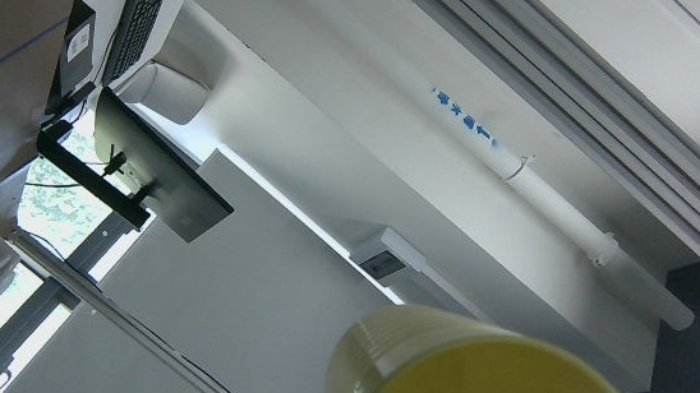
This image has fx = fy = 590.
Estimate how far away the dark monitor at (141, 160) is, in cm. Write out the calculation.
Physical size: about 31.1 cm
Edge pixels: (96, 115), (209, 228)
Size in pixels = sqrt((209 - 96)^2 + (228 - 115)^2) = 160 px
Depth = focal length * physical size / size in pixels = 590 * 31.1 / 160 = 114.7 cm
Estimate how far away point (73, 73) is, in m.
1.09
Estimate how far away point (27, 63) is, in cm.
77.2
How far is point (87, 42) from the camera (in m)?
1.02
